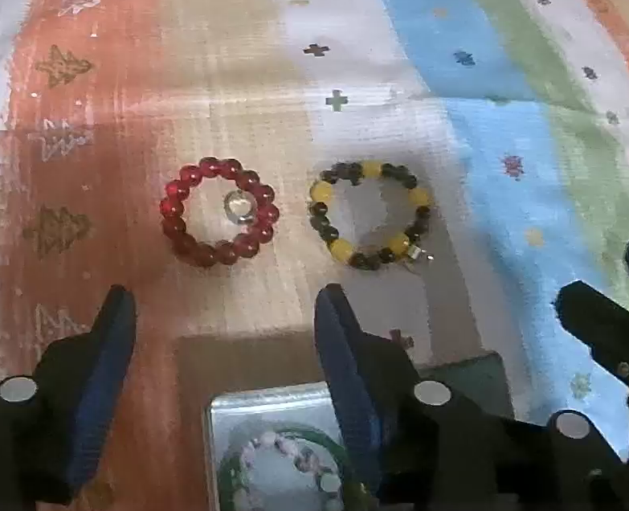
Seen from the camera, the surface at x=466, y=435 lies at a depth of 3.0 inches.
Looking through the camera, the surface at x=149, y=273 is about 10.6 inches away.
The surface at x=441, y=191 and the surface at x=451, y=403 are 10.8 inches apart.
Depth comparison of the surface at x=441, y=191 and the surface at x=451, y=403: the farther is the surface at x=441, y=191.
From the viewpoint of this photo, the surface at x=192, y=271 is 11.0 inches away.
The scene depth at the surface at x=283, y=349 is 10.9 inches.
Looking through the camera, the surface at x=564, y=40 is about 19.0 inches away.
The surface at x=283, y=349 and the surface at x=466, y=435 sit about 8.1 inches from each other.
